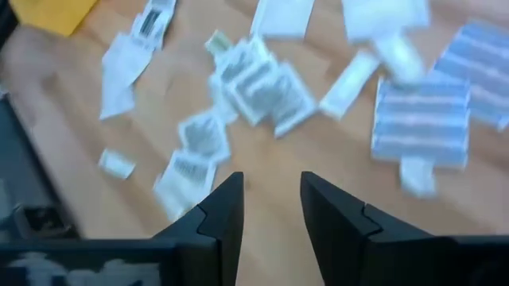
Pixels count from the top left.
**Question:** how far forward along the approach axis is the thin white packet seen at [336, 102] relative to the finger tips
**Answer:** Approx. 123 mm.

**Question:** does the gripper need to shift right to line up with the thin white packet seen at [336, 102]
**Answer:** yes

